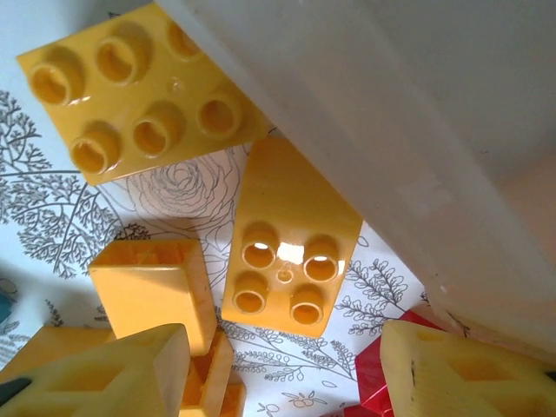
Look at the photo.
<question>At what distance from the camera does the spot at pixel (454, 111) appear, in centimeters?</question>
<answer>I'd estimate 8.7 centimeters.</answer>
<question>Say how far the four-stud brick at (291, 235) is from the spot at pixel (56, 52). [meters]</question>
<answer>About 0.066 meters apart.</answer>
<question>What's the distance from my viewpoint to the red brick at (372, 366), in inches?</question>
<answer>The depth is 4.8 inches.</answer>
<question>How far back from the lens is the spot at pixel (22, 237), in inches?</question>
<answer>Roughly 4.7 inches from the viewpoint.</answer>
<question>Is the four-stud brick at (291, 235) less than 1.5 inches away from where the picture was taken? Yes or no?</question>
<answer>No</answer>
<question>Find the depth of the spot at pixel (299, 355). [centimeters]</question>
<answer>The depth is 13.4 centimeters.</answer>
